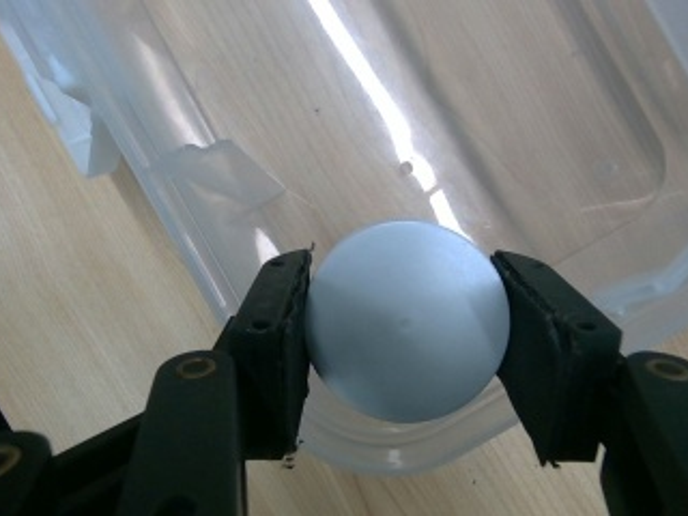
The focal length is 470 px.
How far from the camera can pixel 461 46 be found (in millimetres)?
211

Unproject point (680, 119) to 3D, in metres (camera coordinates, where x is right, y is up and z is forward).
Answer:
(0.154, 0.064, 0.207)

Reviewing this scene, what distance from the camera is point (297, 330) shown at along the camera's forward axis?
0.084m

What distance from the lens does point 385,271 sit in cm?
8.7

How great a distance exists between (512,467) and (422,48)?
19.8cm

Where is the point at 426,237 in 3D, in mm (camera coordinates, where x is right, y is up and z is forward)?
(16, 4, 89)

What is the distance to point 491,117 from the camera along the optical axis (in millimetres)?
211

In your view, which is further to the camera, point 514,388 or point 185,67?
point 185,67

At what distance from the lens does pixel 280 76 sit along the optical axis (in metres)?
0.216

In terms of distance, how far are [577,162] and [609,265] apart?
0.163ft

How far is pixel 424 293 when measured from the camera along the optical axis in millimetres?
86

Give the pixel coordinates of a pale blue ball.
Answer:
(405,321)

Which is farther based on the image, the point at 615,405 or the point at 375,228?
the point at 375,228

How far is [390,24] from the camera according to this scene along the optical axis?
21.3 centimetres

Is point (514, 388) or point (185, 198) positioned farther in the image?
point (185, 198)

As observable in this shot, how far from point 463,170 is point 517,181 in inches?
0.99

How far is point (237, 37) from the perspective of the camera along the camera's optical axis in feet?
0.710

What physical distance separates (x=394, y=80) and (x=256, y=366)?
17.5 cm
